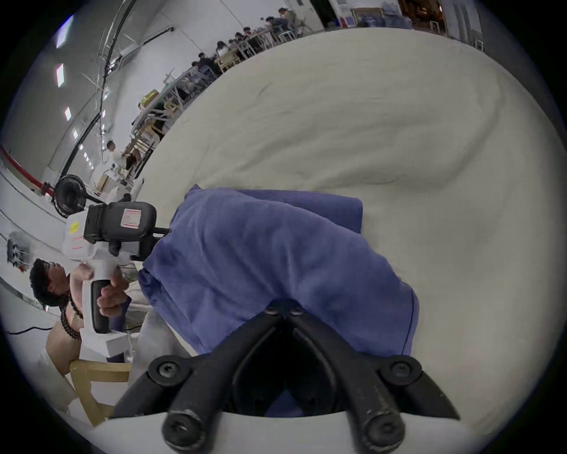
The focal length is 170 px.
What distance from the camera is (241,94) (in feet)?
1.27

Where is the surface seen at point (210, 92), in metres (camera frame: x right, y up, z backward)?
(-0.395, 0.729, -0.660)

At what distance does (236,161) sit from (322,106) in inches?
6.13

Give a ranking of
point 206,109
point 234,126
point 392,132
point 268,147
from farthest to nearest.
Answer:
1. point 206,109
2. point 234,126
3. point 268,147
4. point 392,132

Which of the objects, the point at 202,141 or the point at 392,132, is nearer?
the point at 392,132

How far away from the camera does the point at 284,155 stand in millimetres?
198

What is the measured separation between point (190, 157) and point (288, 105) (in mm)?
264

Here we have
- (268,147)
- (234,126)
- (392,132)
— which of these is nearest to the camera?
(392,132)

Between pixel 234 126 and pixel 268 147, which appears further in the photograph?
pixel 234 126

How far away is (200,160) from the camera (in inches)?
12.17

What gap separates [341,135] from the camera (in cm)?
17.1

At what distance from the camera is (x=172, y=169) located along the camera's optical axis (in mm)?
394

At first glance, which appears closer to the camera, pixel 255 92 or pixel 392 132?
pixel 392 132

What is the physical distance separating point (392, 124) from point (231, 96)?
0.51 metres

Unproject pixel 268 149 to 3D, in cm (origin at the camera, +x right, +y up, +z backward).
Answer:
(-2.0, 10.6, -21.4)

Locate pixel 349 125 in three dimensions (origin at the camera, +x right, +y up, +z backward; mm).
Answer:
(81, 125, -171)

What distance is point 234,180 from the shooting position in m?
0.23

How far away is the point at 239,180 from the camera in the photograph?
0.730 feet

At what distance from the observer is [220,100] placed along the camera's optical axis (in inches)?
18.25

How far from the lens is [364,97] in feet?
0.58

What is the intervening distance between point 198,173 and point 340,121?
26.7 cm

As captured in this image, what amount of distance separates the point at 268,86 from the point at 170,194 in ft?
1.19

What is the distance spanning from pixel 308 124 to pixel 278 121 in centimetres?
5.8
